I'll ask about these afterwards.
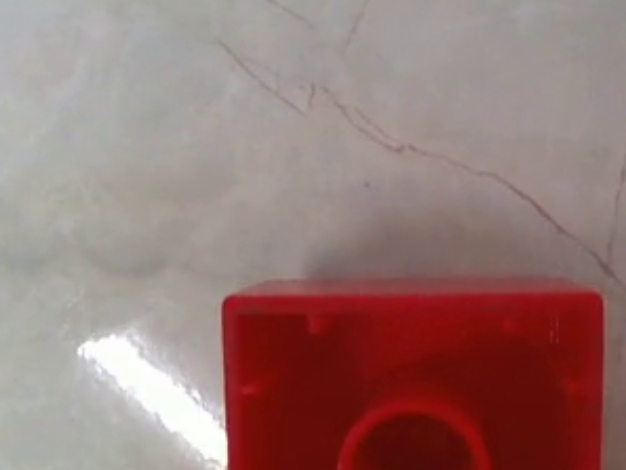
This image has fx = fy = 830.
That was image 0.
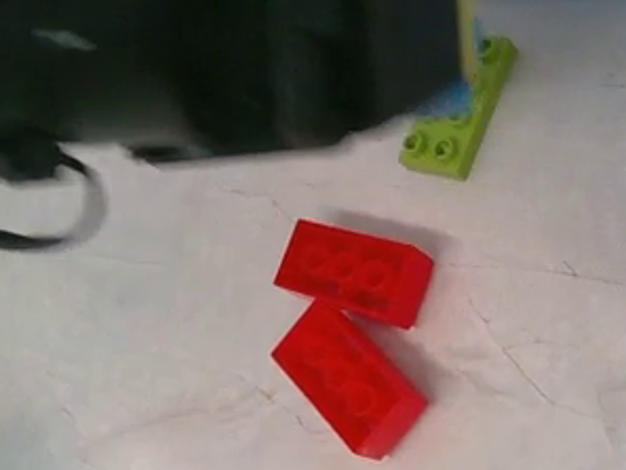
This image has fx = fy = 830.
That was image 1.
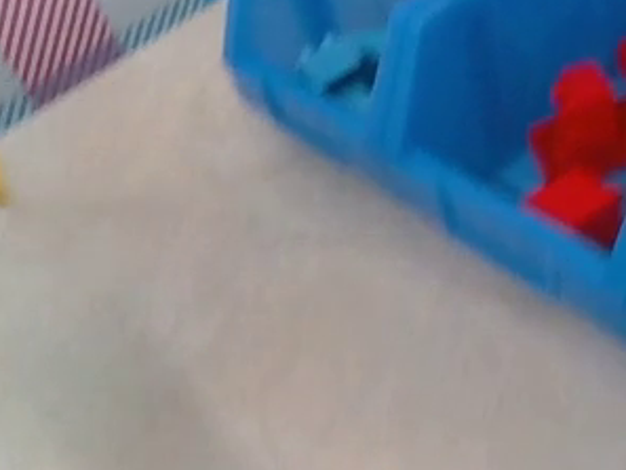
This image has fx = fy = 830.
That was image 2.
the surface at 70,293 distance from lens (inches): 19.8
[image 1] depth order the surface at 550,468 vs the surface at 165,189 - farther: surface at 165,189
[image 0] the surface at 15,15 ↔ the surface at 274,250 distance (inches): 1.6
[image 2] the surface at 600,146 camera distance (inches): 16.4
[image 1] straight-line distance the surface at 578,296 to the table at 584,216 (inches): 1.3
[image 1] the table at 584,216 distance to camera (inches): 12.4
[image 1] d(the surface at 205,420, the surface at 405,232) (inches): 5.1
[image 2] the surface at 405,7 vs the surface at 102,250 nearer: surface at 405,7
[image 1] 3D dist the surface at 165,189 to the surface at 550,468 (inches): 10.5
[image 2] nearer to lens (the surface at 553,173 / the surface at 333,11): surface at 553,173
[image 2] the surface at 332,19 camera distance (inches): 21.4
